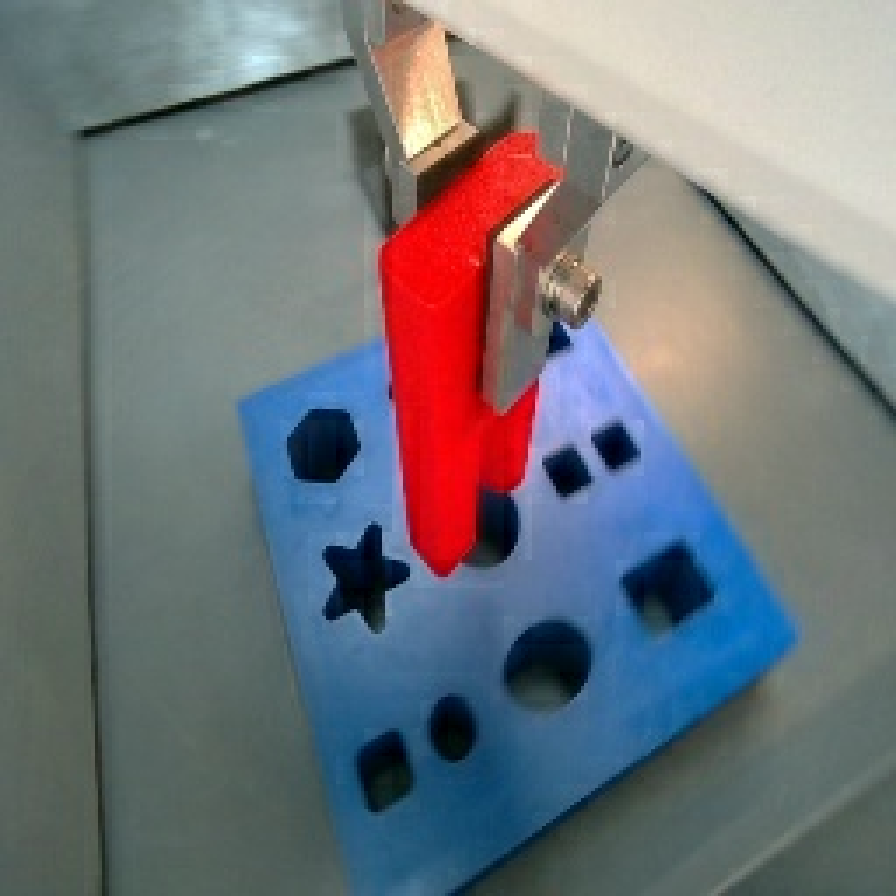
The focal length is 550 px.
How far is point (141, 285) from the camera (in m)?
0.449
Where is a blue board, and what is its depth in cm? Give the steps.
Pixel: (603, 607)
Endpoints: (291, 647), (735, 536)
Size in pixels = sqrt((735 - 291)^2 + (647 - 536)^2) = 458 px
Actual size ≈ 23.4 cm
Distance from the camera = focal length * actual size / size in pixels = 550 * 23.4 / 458 = 28.1 cm
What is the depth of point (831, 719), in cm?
29.7
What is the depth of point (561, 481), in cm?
33.3
